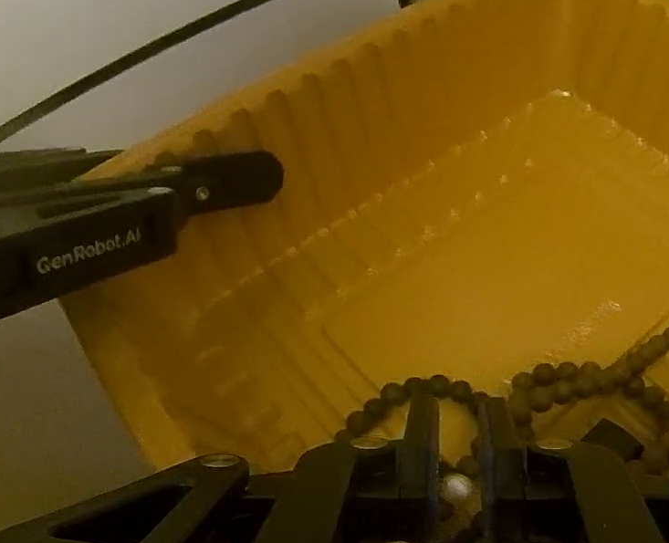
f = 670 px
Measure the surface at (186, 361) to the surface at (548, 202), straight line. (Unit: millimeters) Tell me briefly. Measured point to point, the surface at (186, 361) and the surface at (548, 202) are 158mm apart.
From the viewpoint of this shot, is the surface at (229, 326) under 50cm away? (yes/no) yes
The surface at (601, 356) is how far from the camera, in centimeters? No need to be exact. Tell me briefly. From the lens, the surface at (601, 356) is about 22cm away.
